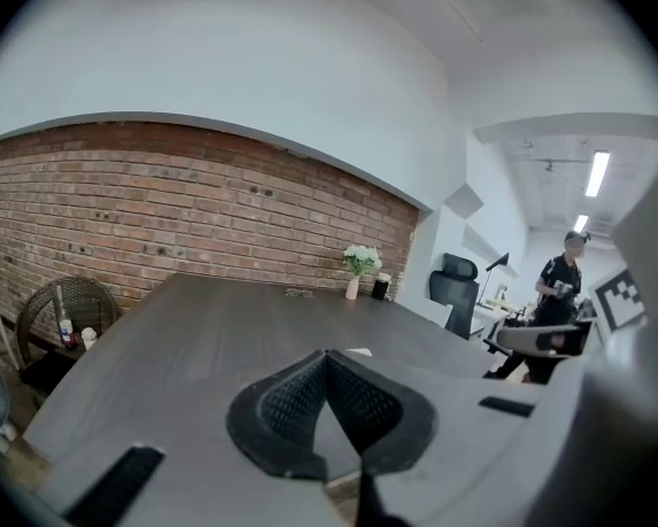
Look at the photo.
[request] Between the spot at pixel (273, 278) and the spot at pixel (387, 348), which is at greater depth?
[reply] the spot at pixel (273, 278)
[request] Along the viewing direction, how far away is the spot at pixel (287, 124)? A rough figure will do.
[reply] about 60 centimetres
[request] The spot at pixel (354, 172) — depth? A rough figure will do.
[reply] about 85 centimetres
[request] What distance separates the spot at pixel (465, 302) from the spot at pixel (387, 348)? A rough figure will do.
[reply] about 105 centimetres
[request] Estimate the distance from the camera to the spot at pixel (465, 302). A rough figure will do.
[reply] about 111 centimetres
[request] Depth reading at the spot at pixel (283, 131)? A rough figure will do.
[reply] about 60 centimetres
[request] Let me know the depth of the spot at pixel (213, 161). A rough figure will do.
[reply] about 62 centimetres
